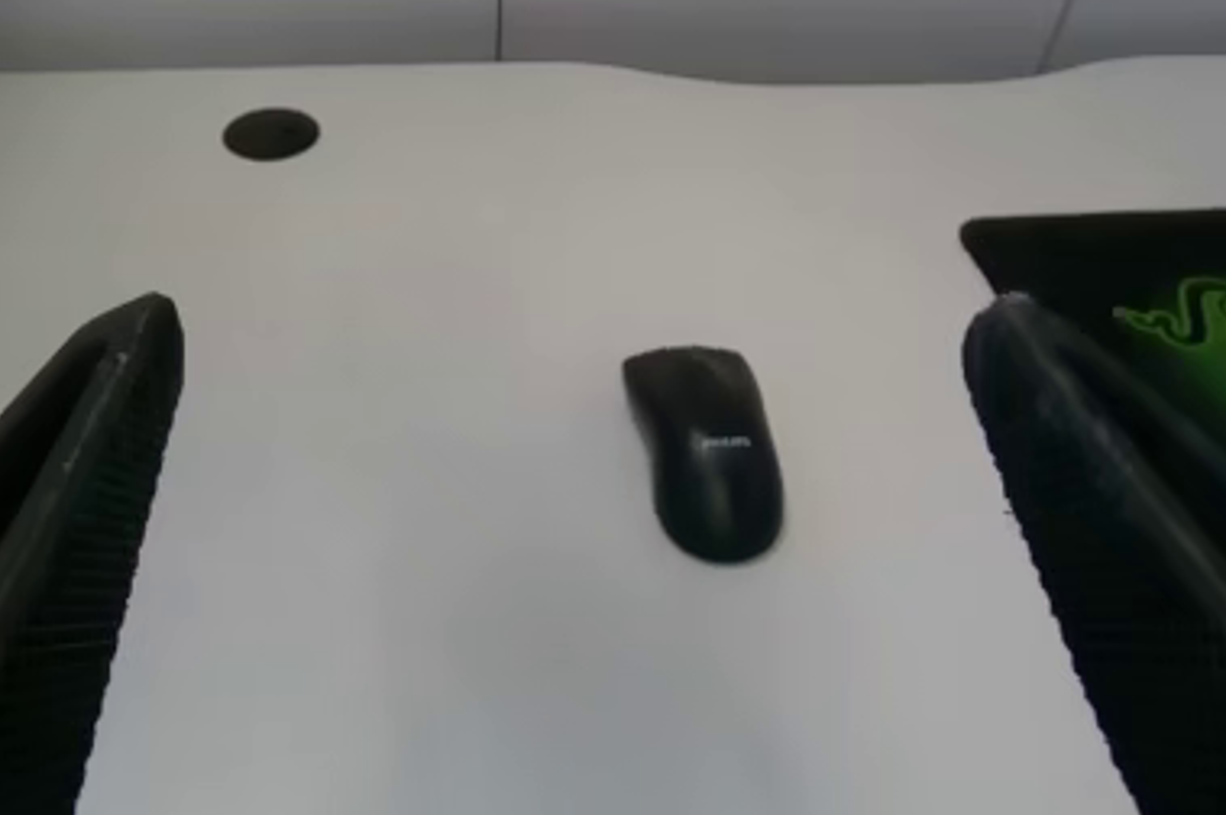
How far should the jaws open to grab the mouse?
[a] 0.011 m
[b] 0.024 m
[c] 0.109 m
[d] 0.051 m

d

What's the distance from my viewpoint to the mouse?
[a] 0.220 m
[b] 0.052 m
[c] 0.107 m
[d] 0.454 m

d

